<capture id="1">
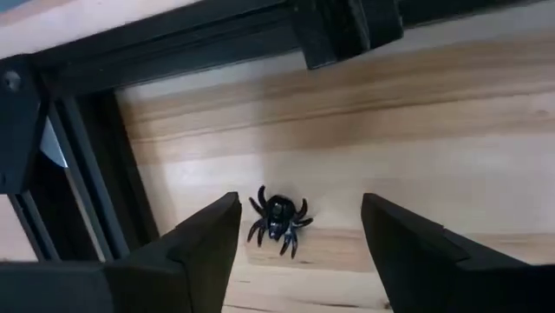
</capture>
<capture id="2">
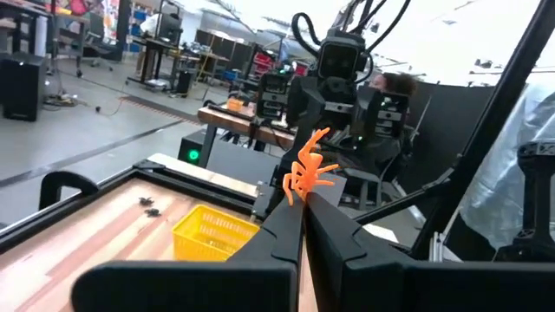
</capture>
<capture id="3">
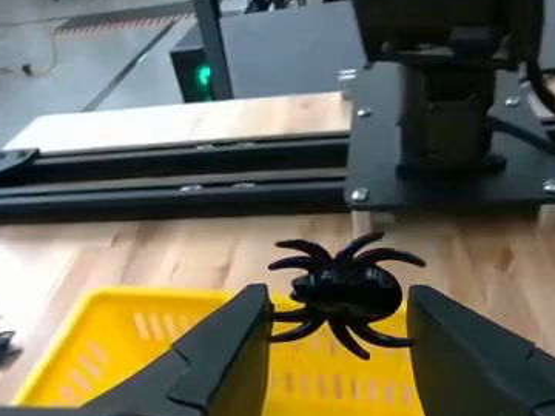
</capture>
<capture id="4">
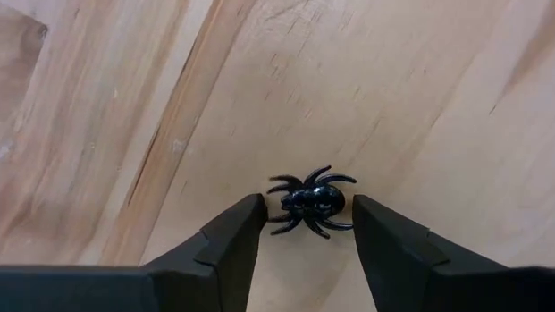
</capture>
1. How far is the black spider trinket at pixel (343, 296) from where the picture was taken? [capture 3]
11.1 cm
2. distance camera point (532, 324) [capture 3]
22.7 cm
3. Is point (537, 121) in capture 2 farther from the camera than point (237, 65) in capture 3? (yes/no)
yes
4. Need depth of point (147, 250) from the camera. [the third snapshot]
32.5 cm
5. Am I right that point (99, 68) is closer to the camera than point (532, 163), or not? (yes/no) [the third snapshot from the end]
no
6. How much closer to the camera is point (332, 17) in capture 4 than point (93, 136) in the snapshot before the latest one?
38.3 cm
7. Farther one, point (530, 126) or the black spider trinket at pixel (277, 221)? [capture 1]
the black spider trinket at pixel (277, 221)
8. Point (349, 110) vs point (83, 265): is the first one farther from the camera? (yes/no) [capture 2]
no
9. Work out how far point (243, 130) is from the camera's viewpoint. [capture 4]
9.6 cm
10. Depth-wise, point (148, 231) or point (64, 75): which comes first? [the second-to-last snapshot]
point (148, 231)
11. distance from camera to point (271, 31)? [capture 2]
503.2 cm
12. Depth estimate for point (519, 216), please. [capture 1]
9.3 cm
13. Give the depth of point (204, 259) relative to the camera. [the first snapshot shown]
6.6 cm
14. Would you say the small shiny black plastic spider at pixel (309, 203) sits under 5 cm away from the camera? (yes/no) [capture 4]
no
